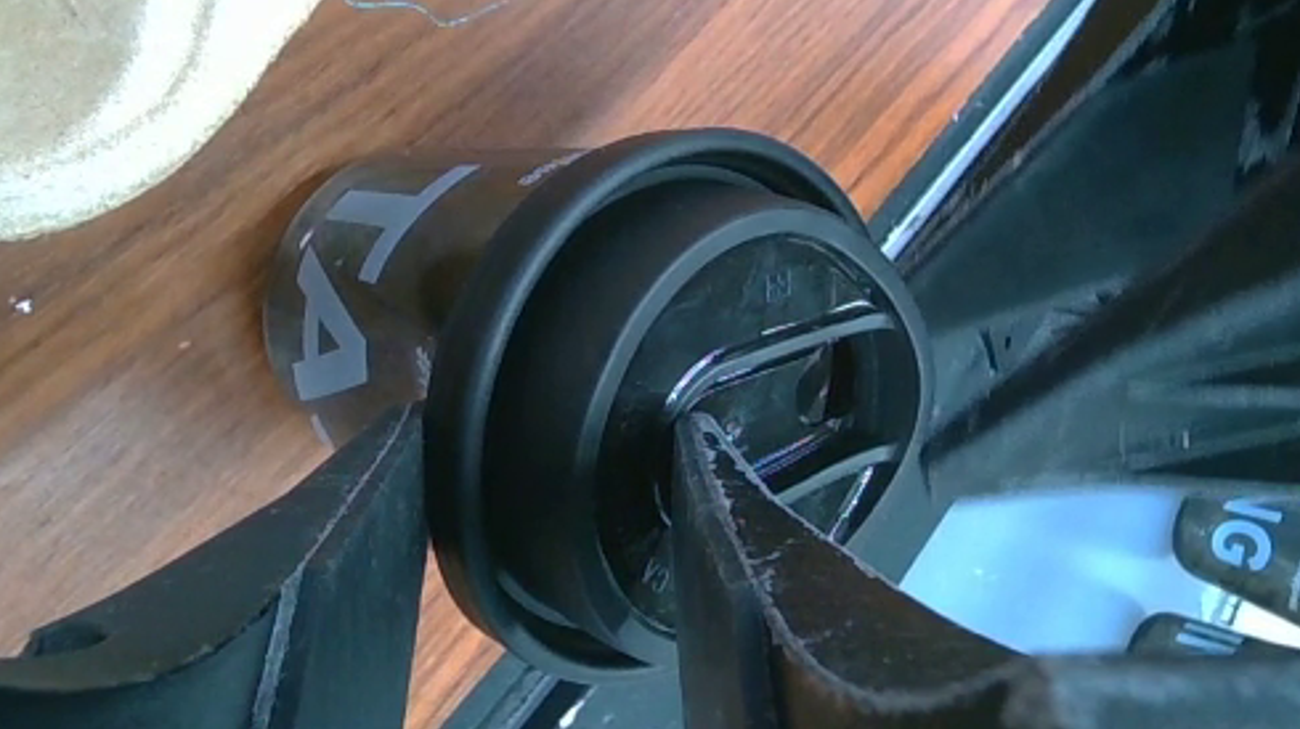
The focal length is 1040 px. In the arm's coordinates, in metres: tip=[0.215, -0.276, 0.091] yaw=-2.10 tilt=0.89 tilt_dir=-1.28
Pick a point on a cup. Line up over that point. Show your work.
Cup: pixel (388, 292)
Going straight down, the gripper lands at: (546, 431)
Offset right in the picture ≈ -0.006 m
Offset up in the picture ≈ 0.014 m
Picture right, in the arm's axes = (cos(yaw), sin(yaw)) = (cos(-2.10), sin(-2.10)) = (-0.505, -0.863)
Picture up, in the arm's axes = (-sin(yaw), cos(yaw)) = (0.863, -0.505)
Move = offset right · picture right + offset up · picture up = -0.006 · (-0.505, -0.863) + 0.014 · (0.863, -0.505) = (0.015, -0.002) m
Goal = tip + move = (0.215, -0.276) + (0.015, -0.002) = (0.230, -0.278) m
Length of the move = √(0.015² + (-0.002)²) = 0.015 m
Lined up already (within 0.02 m)? 0.015 < 0.02, so yes
